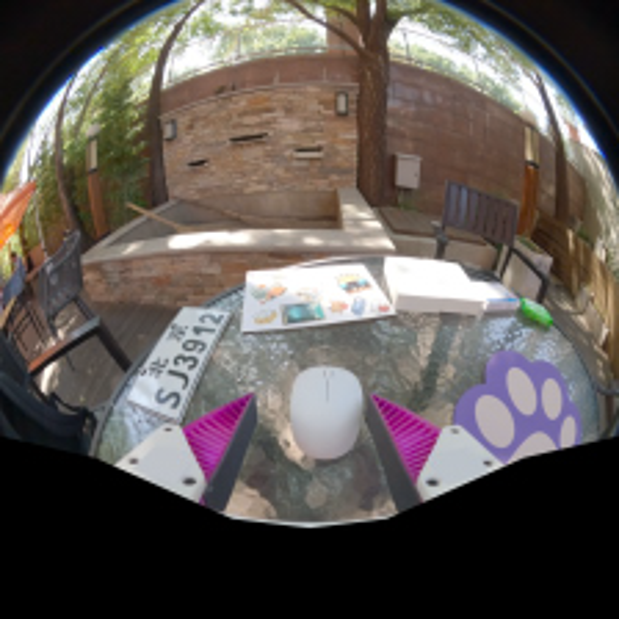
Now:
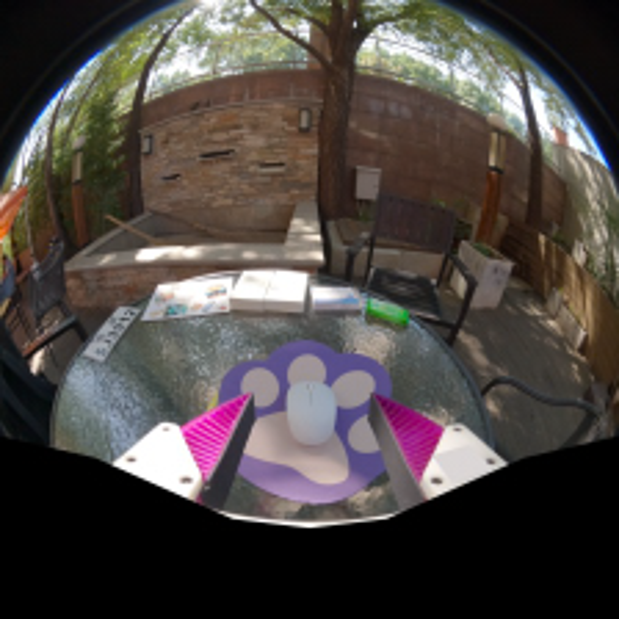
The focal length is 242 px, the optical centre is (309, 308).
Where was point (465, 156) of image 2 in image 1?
[498, 148]
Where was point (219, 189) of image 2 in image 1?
[252, 174]
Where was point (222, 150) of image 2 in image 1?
[254, 134]
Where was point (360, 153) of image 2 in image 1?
[398, 140]
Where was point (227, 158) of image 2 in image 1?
[261, 142]
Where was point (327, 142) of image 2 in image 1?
[367, 127]
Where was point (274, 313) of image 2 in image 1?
[450, 316]
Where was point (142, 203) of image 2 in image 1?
[166, 190]
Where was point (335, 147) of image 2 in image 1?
[376, 133]
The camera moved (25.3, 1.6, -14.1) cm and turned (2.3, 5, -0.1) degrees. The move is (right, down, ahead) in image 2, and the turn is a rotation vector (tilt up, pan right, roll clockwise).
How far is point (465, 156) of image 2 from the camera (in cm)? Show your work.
Same point in image 1: (498, 148)
Lens distortion: too large to triangulate
Depth by eye ≈ 251.0 cm
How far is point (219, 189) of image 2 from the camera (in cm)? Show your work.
Same point in image 1: (252, 174)
Lens distortion: too large to triangulate
Depth by eye ≈ 276.2 cm
